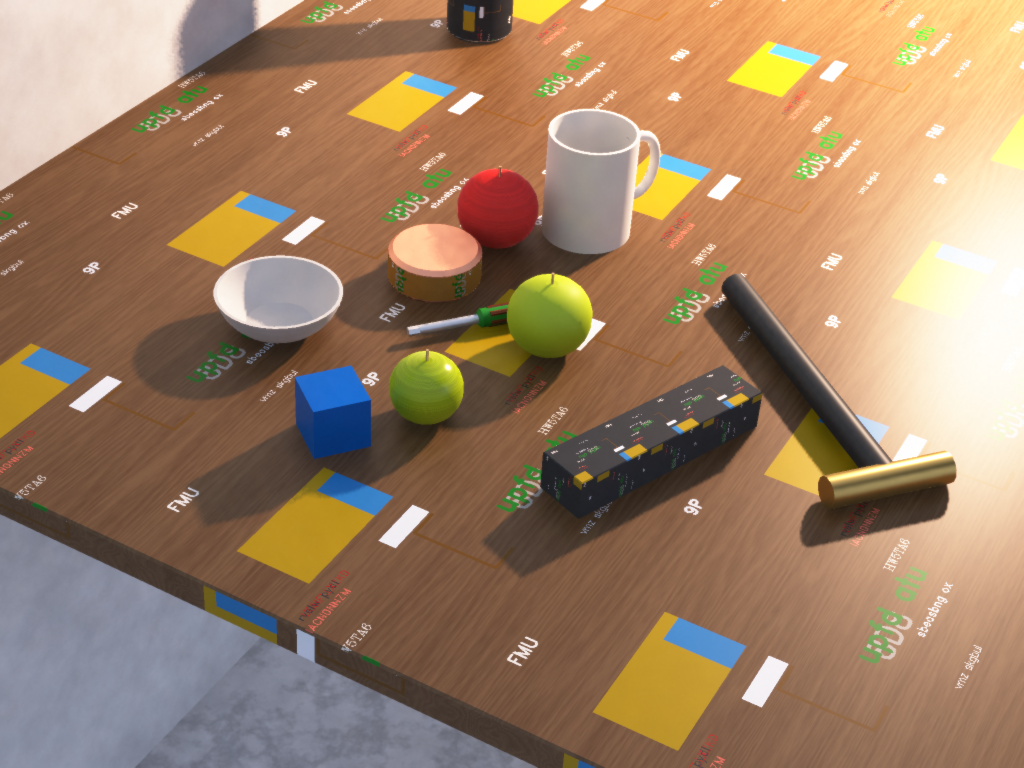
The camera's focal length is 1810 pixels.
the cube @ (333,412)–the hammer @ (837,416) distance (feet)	1.4
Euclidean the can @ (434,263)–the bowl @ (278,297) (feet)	0.5
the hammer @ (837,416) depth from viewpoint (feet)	4.9
